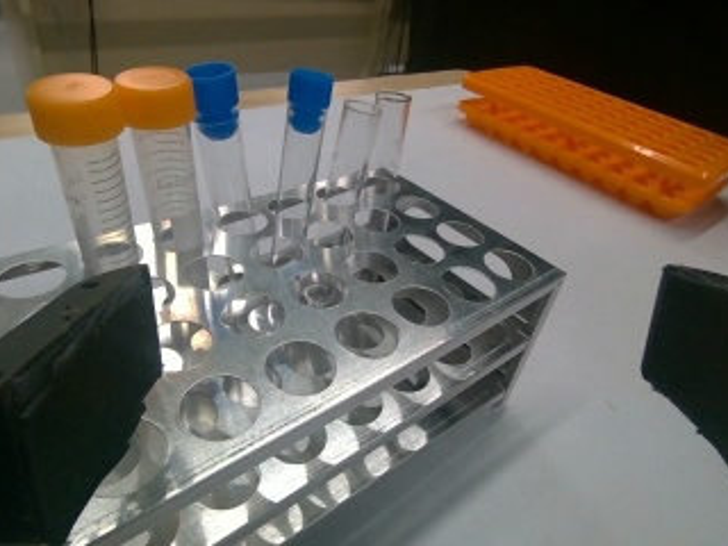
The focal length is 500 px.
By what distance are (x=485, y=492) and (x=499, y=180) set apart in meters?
0.29

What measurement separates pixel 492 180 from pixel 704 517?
11.28 inches

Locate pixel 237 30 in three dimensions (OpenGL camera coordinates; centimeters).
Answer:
(-40.4, 77.4, -155.7)

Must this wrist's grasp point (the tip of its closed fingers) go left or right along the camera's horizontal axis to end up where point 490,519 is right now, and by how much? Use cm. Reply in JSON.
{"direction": "right", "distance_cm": 4.0}

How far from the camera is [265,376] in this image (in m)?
0.13

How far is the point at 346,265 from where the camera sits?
0.17m

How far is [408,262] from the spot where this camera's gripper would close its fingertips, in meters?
0.06

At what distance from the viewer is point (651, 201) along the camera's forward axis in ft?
1.33

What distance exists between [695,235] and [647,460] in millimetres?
255

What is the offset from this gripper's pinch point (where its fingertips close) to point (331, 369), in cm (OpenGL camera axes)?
(-1.5, -1.9, -2.0)

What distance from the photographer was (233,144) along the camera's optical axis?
0.516 ft

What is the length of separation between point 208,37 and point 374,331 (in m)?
1.63

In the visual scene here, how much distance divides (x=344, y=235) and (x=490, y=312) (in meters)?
0.06

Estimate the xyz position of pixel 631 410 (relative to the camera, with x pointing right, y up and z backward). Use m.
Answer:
(0.126, -0.065, -0.237)

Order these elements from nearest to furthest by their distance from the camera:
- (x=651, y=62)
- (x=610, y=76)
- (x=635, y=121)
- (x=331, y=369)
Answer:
(x=331, y=369)
(x=635, y=121)
(x=651, y=62)
(x=610, y=76)

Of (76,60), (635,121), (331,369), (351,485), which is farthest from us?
(76,60)

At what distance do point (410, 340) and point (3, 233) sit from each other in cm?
25.0

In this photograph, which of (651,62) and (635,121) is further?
(651,62)

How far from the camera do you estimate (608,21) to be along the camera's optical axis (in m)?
1.14

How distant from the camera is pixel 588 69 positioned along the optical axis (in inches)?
47.73

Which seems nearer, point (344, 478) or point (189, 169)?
point (189, 169)

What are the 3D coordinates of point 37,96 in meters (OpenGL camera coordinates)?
(-0.077, 0.042, -0.114)

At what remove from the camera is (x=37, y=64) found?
1.30m

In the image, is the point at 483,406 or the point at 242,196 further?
the point at 483,406

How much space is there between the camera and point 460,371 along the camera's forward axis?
17.5 centimetres

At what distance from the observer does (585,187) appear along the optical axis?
1.443 ft

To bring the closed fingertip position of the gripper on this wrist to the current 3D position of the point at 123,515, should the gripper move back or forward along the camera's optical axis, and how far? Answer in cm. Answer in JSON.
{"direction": "back", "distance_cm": 1.9}
